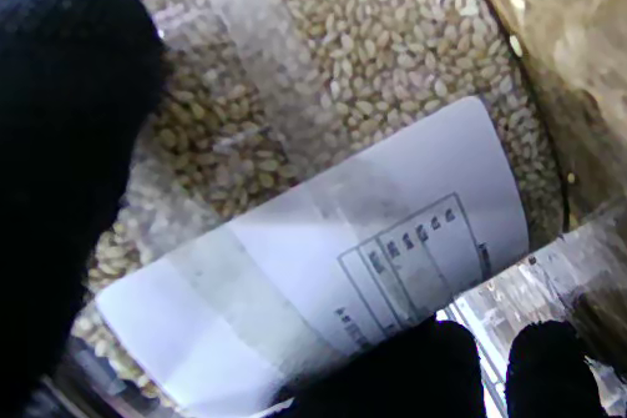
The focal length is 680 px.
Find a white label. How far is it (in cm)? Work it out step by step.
Position in the image: (330, 267)
Edge pixels: (145, 370), (509, 168)
Size in pixels = sqrt((509 - 145)^2 + (370 - 168)^2) = 416 px
Physical size: about 6.0 cm
Distance from the camera = focal length * physical size / size in pixels = 680 * 6.0 / 416 = 9.8 cm
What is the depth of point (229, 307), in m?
0.096
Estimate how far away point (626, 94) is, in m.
0.076
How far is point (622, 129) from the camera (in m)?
0.082
